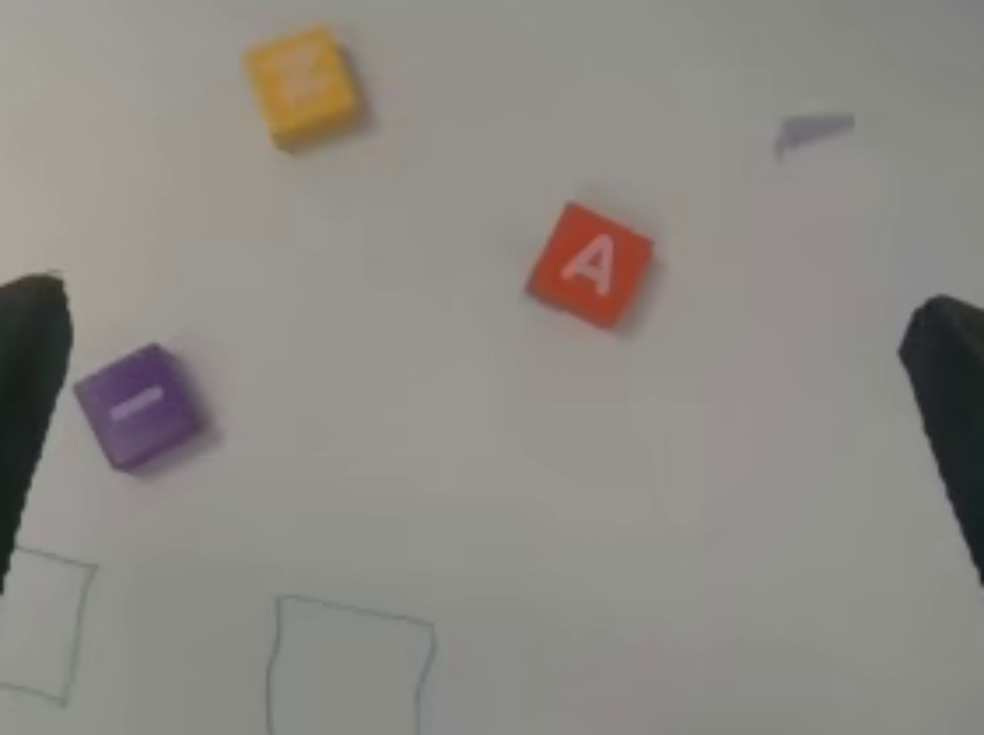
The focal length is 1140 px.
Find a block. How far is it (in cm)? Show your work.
Position in the image: (590, 264)
Edges: (545, 246), (638, 288)
Apparent span = √((638 − 545)² + (288 − 246)²) = 102 px
Real span ≈ 3.2 cm
Depth = focal length × real span / apparent span = 1140 × 3.2 / 102 = 35.8 cm
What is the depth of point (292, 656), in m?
0.354
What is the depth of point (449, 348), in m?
0.367
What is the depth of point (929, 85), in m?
0.378
